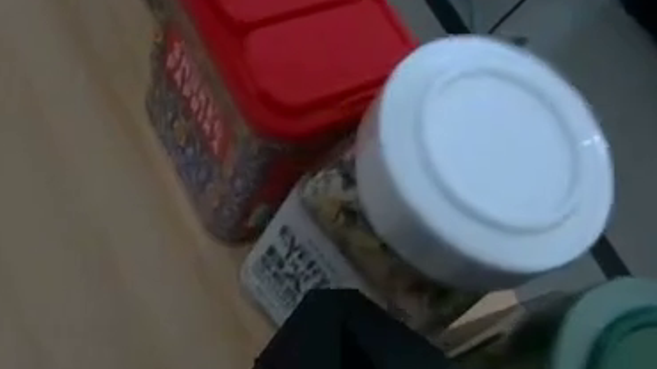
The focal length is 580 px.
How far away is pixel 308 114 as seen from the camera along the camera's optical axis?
0.12m

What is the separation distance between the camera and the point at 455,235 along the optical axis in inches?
3.54

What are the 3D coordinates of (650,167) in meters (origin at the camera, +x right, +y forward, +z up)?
(0.847, 1.607, 0.042)

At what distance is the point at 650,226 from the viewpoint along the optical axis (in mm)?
1521

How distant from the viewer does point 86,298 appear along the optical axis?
16.6 cm

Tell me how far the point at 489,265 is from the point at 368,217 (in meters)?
0.02

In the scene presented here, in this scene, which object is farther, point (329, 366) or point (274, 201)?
point (274, 201)

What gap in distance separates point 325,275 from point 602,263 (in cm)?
146.1

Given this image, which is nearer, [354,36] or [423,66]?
[423,66]

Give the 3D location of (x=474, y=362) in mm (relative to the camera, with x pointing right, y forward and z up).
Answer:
(25, 100, -31)

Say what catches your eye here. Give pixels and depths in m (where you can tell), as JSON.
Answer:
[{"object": "white-lidded clear jar", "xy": [460, 185]}, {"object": "red-lidded tin", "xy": [247, 52], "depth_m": 0.123}, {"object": "green-lidded jar", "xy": [647, 362], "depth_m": 0.090}]

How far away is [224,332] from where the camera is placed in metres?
0.17

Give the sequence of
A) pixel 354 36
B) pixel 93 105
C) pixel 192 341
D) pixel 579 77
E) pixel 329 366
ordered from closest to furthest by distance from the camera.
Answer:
pixel 329 366 < pixel 354 36 < pixel 192 341 < pixel 93 105 < pixel 579 77

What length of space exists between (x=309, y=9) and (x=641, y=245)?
5.157ft

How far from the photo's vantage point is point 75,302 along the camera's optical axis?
16.5cm

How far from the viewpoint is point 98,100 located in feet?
0.64

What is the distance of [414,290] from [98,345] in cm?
10.5

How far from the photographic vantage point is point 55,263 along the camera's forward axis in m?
0.17
